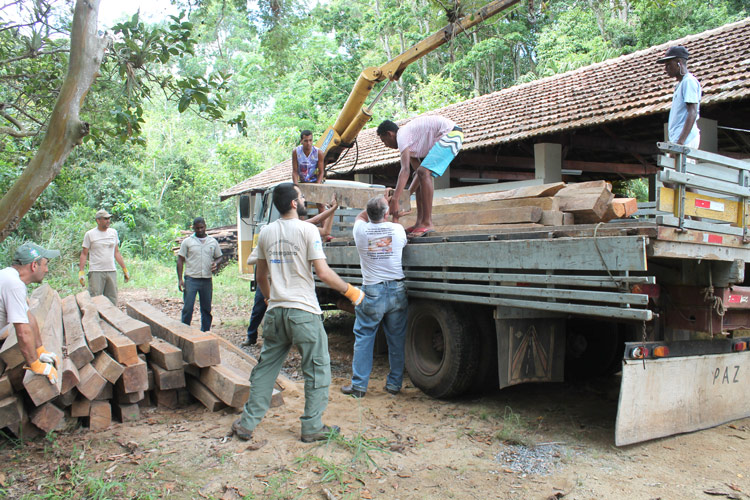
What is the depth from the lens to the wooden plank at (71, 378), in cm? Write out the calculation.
Edge pixels: (66, 357), (64, 394)
Actual span across the line of sight ≈ 26.0 cm
Apparent span = √((66 − 64)² + (394 − 357)²) = 37 px
Focal length ≈ 550 px
Distance from the camera = focal length × actual span ÷ apparent span = 550 × 26.0 ÷ 37 = 386.5 cm
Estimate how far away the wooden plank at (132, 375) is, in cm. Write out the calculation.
Edge pixels: (138, 358), (138, 392)
Actual span across the line of sight ≈ 25.9 cm
Apparent span = 392 − 358 = 34 px
Distance from the camera = focal length × actual span ÷ apparent span = 550 × 25.9 ÷ 34 = 419.0 cm
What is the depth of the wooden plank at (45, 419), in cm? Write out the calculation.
Edge pixels: (30, 417), (65, 417)
Actual span across the line of sight ≈ 24.4 cm
Apparent span = 65 − 30 = 35 px
Distance from the camera = focal length × actual span ÷ apparent span = 550 × 24.4 ÷ 35 = 383.4 cm
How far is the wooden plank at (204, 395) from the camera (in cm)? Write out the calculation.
Edge pixels: (187, 376), (223, 408)
Actual span across the line of sight ≈ 40.9 cm
Apparent span = √((223 − 187)² + (408 − 376)²) = 48 px
Distance from the camera = focal length × actual span ÷ apparent span = 550 × 40.9 ÷ 48 = 468.6 cm
